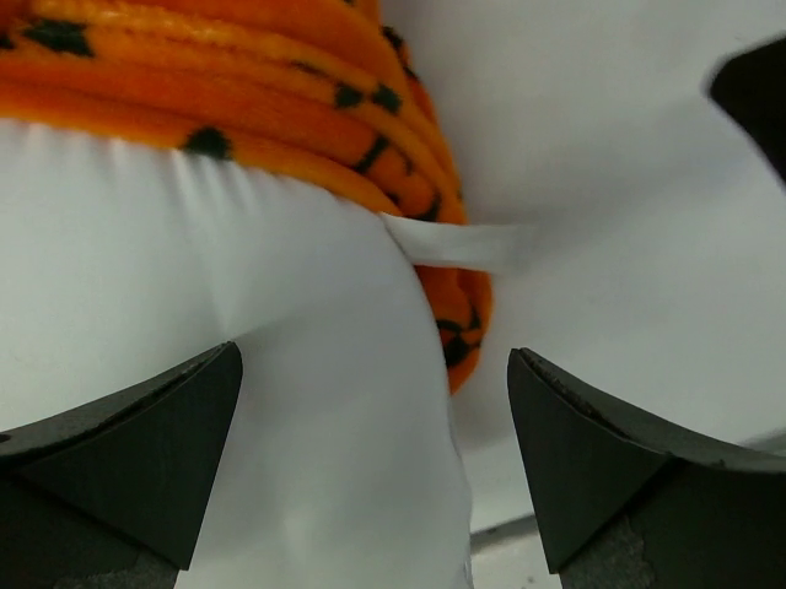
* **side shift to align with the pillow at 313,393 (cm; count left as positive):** 2.0
